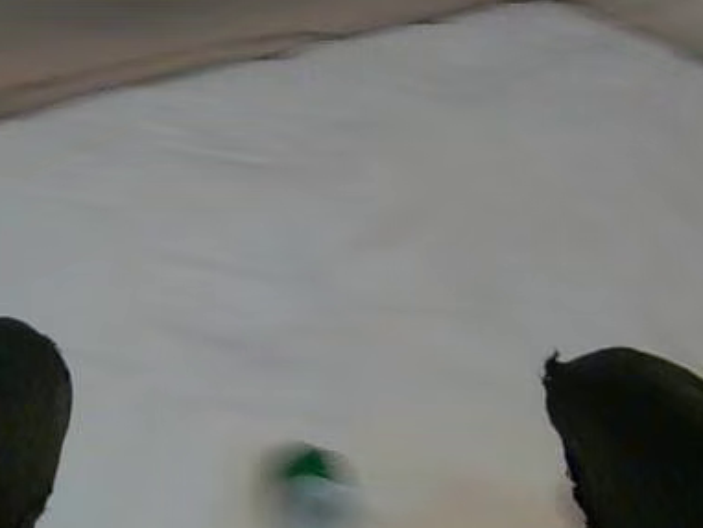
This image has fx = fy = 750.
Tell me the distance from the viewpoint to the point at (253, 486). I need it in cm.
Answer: I'd estimate 28.5 cm.
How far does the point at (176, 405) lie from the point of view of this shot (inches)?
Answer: 12.3 in or so.
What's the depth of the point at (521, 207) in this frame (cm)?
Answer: 52.8 cm.
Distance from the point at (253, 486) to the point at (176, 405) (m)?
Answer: Approximately 0.054 m.
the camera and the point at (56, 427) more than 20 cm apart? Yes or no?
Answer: No.
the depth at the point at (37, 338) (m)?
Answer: That's 0.096 m.
